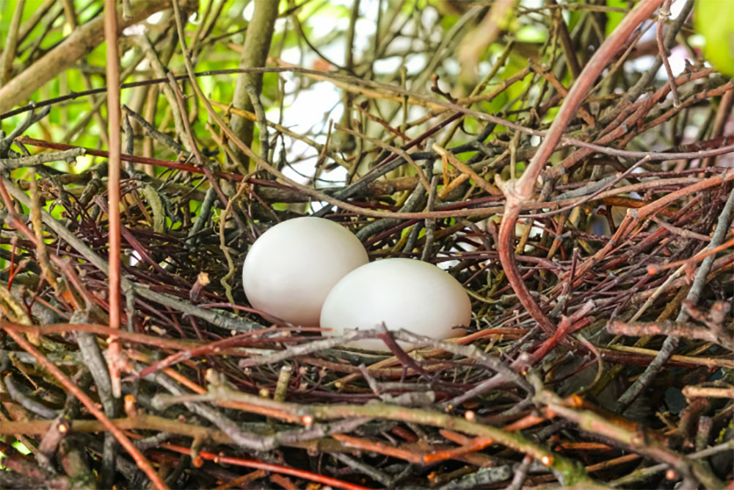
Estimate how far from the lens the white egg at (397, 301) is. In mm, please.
Roughly 273 millimeters.
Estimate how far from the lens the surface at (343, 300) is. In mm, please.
Roughly 281 millimeters.
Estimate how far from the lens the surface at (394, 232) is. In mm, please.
Roughly 326 millimeters.
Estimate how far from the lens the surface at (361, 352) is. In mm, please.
Roughly 272 millimeters.
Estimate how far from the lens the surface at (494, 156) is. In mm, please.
Roughly 345 millimeters.
